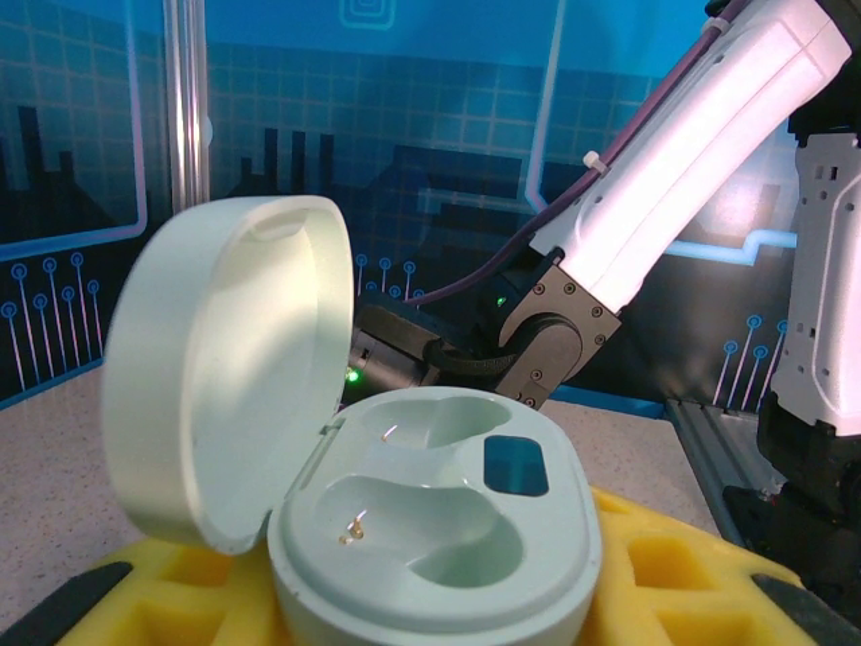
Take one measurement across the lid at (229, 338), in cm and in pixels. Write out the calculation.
Real size ≈ 3.7 cm
Endpoints: (195, 543), (253, 198)
Apparent size = √((253 - 195)² + (543 - 198)²) = 350 px
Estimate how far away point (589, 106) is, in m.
0.65
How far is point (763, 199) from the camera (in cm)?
62.8
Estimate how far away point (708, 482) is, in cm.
52.9
